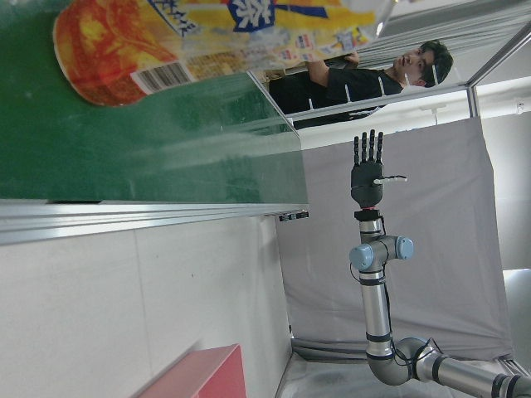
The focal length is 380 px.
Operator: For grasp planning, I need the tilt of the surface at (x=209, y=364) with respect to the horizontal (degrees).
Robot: Roughly 84 degrees.
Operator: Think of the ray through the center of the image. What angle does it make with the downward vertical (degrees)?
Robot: Roughly 79 degrees.
